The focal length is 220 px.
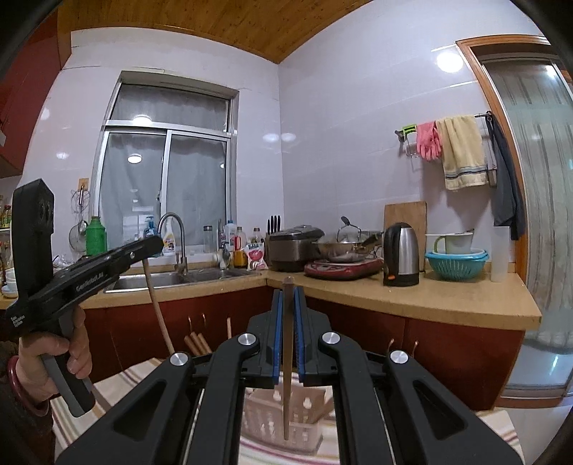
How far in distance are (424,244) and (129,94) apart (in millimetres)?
2370

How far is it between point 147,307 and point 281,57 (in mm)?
2543

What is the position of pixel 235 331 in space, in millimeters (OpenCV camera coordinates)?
(-250, 430, 970)

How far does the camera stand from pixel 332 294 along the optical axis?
75.2 centimetres

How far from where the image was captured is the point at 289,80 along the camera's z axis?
1.736m

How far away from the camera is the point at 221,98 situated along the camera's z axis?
1.671 meters

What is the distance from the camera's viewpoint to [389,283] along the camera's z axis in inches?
28.94

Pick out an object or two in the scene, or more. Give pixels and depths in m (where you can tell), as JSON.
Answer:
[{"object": "pink basket", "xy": [271, 426], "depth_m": 0.267}, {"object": "striped cloth", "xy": [139, 378]}]

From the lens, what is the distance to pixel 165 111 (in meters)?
1.407

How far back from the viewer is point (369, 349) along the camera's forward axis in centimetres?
62.9

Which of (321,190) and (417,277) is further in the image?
(321,190)

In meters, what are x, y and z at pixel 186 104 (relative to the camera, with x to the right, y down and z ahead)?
(-0.889, -1.210, 1.516)

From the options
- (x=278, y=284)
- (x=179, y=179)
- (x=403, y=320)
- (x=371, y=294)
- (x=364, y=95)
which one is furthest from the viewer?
(x=179, y=179)

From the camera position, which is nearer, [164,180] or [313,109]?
[164,180]

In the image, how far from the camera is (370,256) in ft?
3.342

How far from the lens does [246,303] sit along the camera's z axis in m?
1.022

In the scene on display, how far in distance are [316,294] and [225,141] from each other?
152.7 centimetres

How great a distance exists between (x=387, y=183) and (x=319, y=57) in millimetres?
1349
